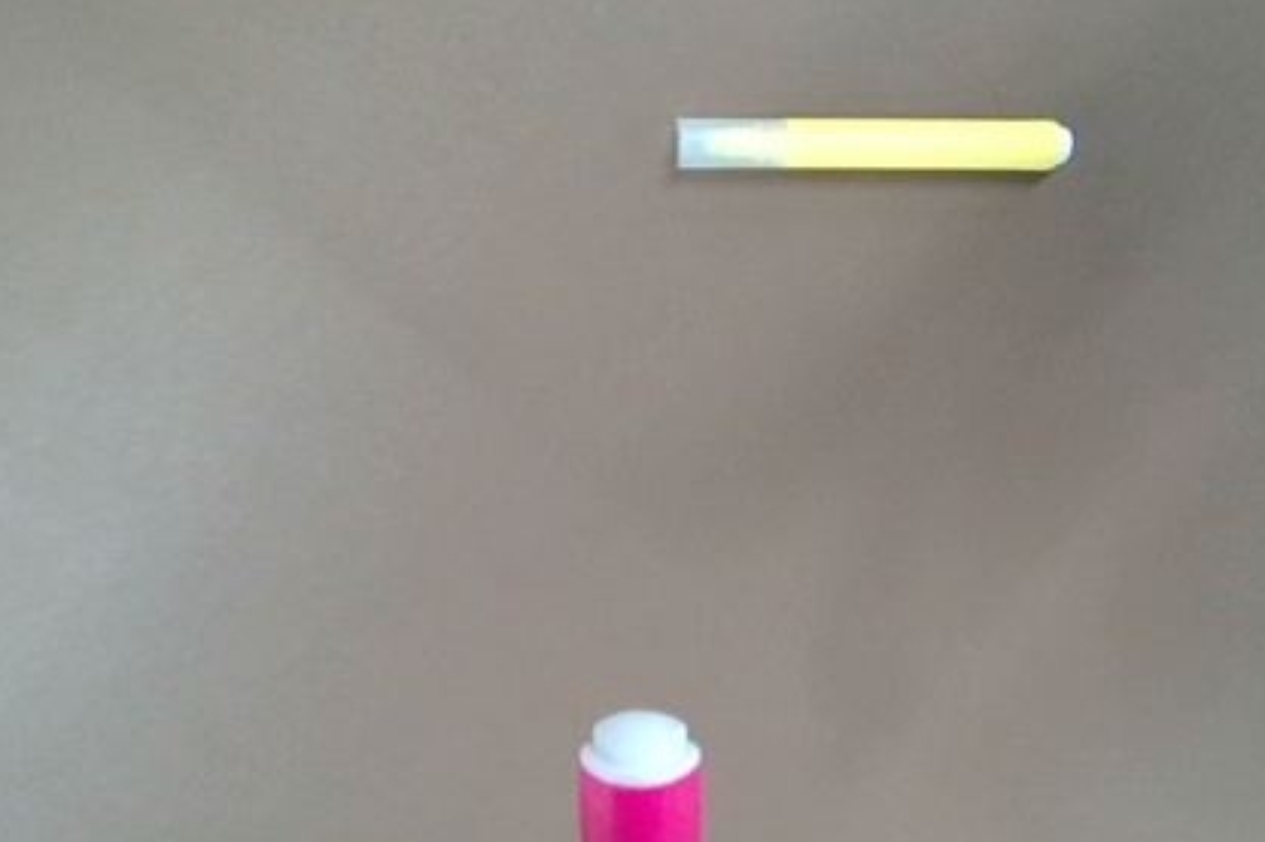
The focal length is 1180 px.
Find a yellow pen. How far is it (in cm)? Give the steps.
Location: (989, 147)
Endpoints: (679, 145), (1071, 145)
Apparent size = 1071 - 679 = 392 px
Real size ~ 13.1 cm
Depth = focal length * real size / apparent size = 1180 * 13.1 / 392 = 39.4 cm
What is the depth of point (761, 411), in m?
0.406
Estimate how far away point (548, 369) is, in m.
0.392
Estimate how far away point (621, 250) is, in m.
0.386
